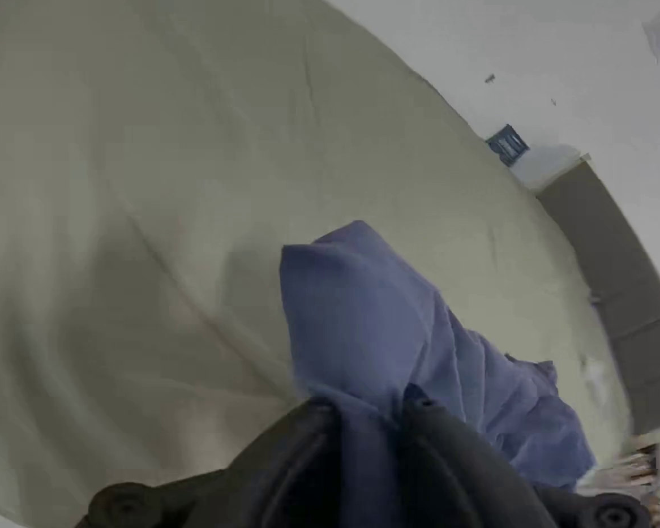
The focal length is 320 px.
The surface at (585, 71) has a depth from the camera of 85 centimeters.
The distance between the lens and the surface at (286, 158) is 31 centimeters.
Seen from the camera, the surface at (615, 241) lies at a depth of 87 centimeters.
